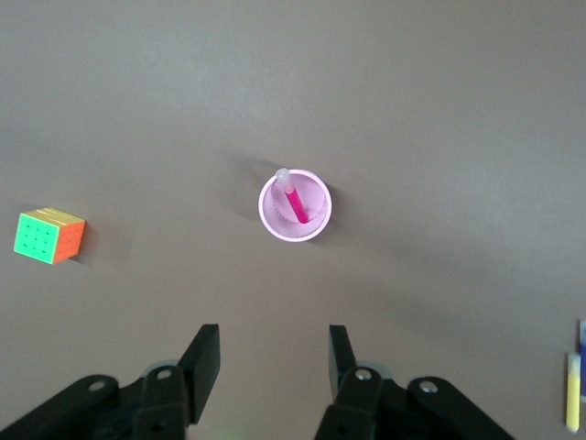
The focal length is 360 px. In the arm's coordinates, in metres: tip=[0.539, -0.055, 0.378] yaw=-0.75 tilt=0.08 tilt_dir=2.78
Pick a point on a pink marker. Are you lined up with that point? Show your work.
Pink marker: pixel (284, 178)
Spot straight below the gripper: (307, 234)
Offset right in the picture ≈ -0.021 m
Offset up in the picture ≈ 0.084 m
Picture right, in the arm's axes = (cos(yaw), sin(yaw)) = (cos(-0.75), sin(-0.75)) = (0.732, -0.682)
Picture up, in the arm's axes = (-sin(yaw), cos(yaw)) = (0.682, 0.732)
Move = offset right × picture right + offset up × picture up = -0.021 × (0.732, -0.682) + 0.084 × (0.682, 0.732) = (0.042, 0.076) m
Target = tip + move = (0.539, -0.055) + (0.042, 0.076) = (0.581, 0.021) m
Distance to move = √(0.042² + 0.076²) = 0.087 m
Lined up (within 0.02 m)? 0.087 ≥ 0.02, so no
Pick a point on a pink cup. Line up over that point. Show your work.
Pink cup: pixel (281, 213)
Spot straight below the gripper: (307, 234)
Offset right in the picture ≈ -0.038 m
Offset up in the picture ≈ 0.034 m
Picture right, in the arm's axes = (cos(yaw), sin(yaw)) = (cos(-0.75), sin(-0.75)) = (0.732, -0.682)
Picture up, in the arm's axes = (-sin(yaw), cos(yaw)) = (0.682, 0.732)
Move = offset right × picture right + offset up × picture up = -0.038 × (0.732, -0.682) + 0.034 × (0.682, 0.732) = (-0.005, 0.051) m
Target = tip + move = (0.539, -0.055) + (-0.005, 0.051) = (0.534, -0.004) m
Distance to move = √((-0.005)² + 0.051²) = 0.051 m
Lined up already (within 0.02 m)? 0.051 ≥ 0.02, so no
